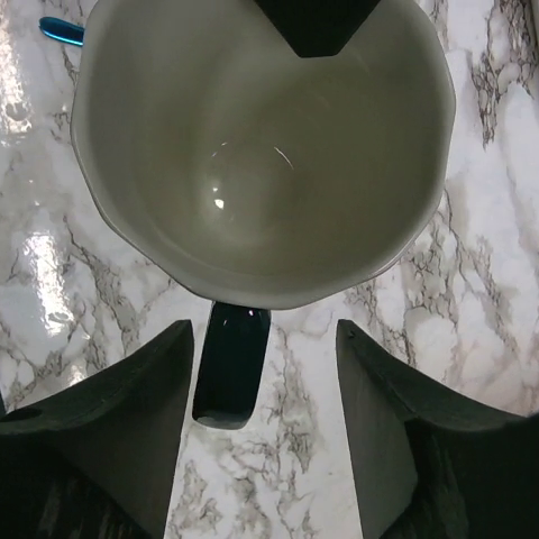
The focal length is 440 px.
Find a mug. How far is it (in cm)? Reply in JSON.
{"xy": [272, 174], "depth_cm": 14.8}
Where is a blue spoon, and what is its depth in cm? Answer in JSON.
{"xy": [57, 28], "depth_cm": 25.1}
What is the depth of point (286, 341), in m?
0.342
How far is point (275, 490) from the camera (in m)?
0.372
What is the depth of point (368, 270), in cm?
9.9
